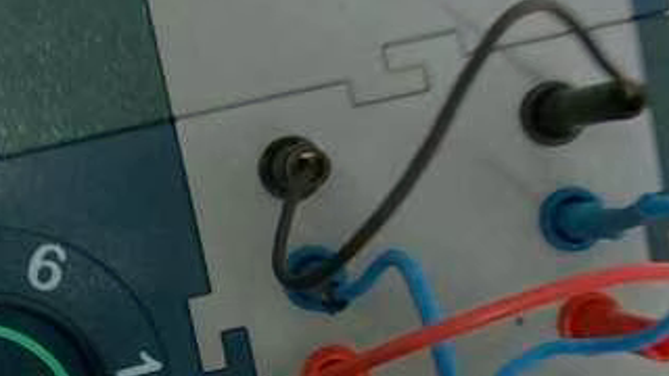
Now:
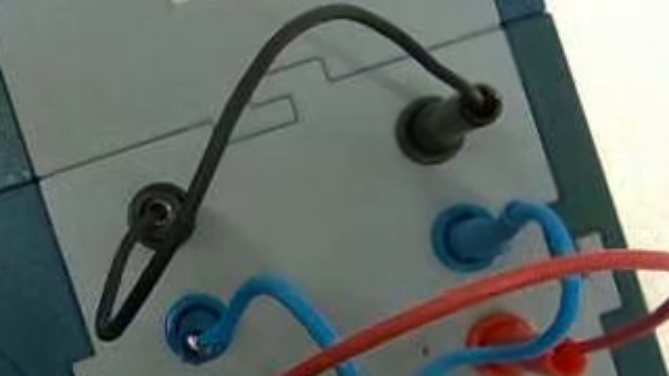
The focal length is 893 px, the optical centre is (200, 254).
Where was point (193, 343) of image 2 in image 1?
[307, 292]
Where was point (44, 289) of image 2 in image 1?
[170, 226]
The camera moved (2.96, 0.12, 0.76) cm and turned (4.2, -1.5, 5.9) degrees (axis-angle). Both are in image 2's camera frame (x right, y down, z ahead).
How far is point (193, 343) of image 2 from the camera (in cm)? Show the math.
Match in image 1: (307, 292)
Lens distortion: small
With the camera's turn undone = (307, 292) rotated by (-4.2, 1.5, -5.9) degrees = (338, 345)
Shift in x = 338 - 193 = 145 px
Pixels from centre = 338 - 200 = 138 px
Depth = (focal length * move right - pixels from centre * move ahead) / shift = (893 * 2.96 - 138 * 0.76) / 145 = (2643.28 - 104.88) / 145 = 2538.4 / 145 = 17.5 cm
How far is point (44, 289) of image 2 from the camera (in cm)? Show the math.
Match in image 1: (170, 226)
Lens distortion: small
With the camera's turn undone = (170, 226) rotated by (-4.2, 1.5, -5.9) degrees = (194, 293)
Shift in x = 194 - 44 = 150 px
Pixels from centre = 194 - 200 = -6 px
Depth = (focal length * move right - pixels from centre * move ahead) / shift = (893 * 2.96 - (-6) * 0.76) / 150 = (2643.28 - (-4.56)) / 150 = 2647.84 / 150 = 17.7 cm
